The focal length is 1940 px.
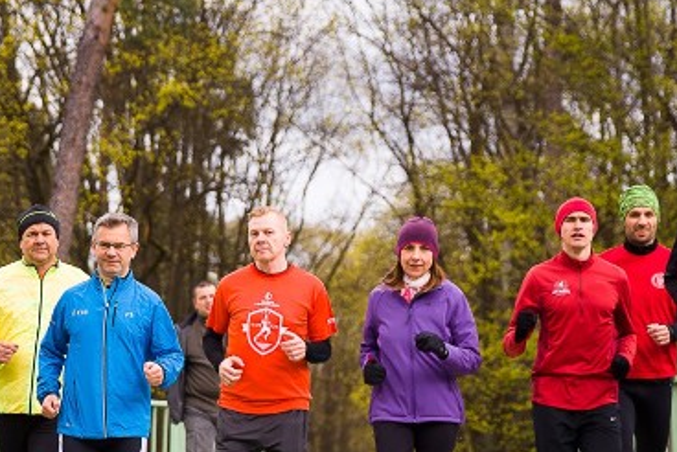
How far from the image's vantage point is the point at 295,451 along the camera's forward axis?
9.31 metres

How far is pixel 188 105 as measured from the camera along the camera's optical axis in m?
37.1

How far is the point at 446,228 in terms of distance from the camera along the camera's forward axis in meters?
37.2

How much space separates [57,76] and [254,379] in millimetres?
28361

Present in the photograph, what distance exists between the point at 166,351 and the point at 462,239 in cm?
2784

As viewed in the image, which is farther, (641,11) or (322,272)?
(322,272)

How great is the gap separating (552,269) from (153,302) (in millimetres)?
2065

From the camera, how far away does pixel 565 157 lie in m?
32.1

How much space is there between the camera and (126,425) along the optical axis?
8731 millimetres

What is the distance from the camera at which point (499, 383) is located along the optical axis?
35.3 meters

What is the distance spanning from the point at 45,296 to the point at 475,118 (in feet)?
85.6

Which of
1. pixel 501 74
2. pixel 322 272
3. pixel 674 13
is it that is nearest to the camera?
pixel 674 13

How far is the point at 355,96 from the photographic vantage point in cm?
3906

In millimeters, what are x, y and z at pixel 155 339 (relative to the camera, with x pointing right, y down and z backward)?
(-832, 514, -8781)

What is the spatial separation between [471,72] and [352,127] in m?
5.29

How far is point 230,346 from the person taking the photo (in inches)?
371

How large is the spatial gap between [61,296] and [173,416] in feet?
25.4

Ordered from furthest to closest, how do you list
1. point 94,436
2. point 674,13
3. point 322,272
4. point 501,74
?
point 322,272, point 501,74, point 674,13, point 94,436

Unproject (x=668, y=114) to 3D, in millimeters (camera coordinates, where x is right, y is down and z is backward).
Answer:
(4759, -1600, -28165)

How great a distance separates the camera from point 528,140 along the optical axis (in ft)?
114

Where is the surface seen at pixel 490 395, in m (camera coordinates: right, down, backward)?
(2.83, 3.17, -36.08)

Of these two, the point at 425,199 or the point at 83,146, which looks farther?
the point at 425,199

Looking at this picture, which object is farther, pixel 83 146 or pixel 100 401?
pixel 83 146
